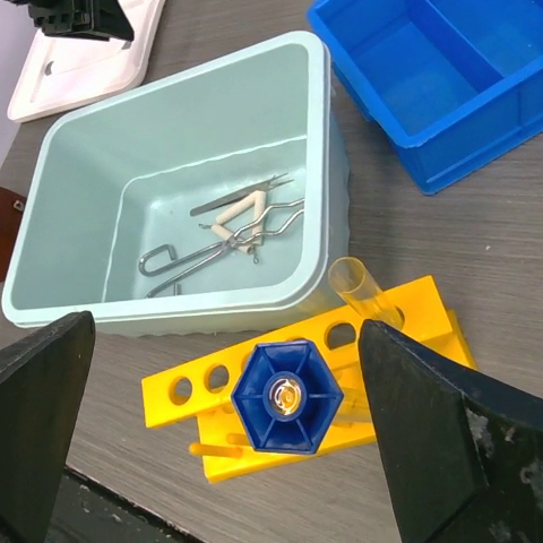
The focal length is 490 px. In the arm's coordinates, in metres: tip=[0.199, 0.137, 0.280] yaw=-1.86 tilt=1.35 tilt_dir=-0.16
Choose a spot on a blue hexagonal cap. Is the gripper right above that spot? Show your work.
Blue hexagonal cap: pixel (287, 395)
Spot straight below the gripper: (330, 387)
Gap right in the image: about -0.021 m
Gap up in the image: about -0.002 m
Image right, in the arm's axes = (cos(yaw), sin(yaw)) = (cos(-1.86), sin(-1.86)) = (-0.285, -0.958)
Image up, in the arm's axes = (-sin(yaw), cos(yaw)) = (0.958, -0.285)
Move = gap right * image right + gap up * image up = -0.021 * (-0.285, -0.958) + (-0.002) * (0.958, -0.285) = (0.004, 0.021) m
Target = tip + move = (0.199, 0.137) + (0.004, 0.021) = (0.203, 0.158) m
Distance to move = sqrt(0.004^2 + 0.021^2) = 0.021 m
Lined up (within 0.02 m)? 0.021 >= 0.02, so no
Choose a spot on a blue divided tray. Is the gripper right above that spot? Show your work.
Blue divided tray: pixel (467, 72)
Spot straight below the gripper: (330, 387)
Gap right in the image: about 0.095 m
Gap up in the image: about 0.290 m
Image right, in the arm's axes = (cos(yaw), sin(yaw)) = (cos(-1.86), sin(-1.86)) = (-0.285, -0.958)
Image up, in the arm's axes = (-sin(yaw), cos(yaw)) = (0.958, -0.285)
Move = gap right * image right + gap up * image up = 0.095 * (-0.285, -0.958) + 0.290 * (0.958, -0.285) = (0.251, -0.174) m
Target = tip + move = (0.199, 0.137) + (0.251, -0.174) = (0.450, -0.037) m
Distance to move = sqrt(0.251^2 + (-0.174)^2) = 0.305 m
Lined up (within 0.02 m)? 0.305 >= 0.02, so no
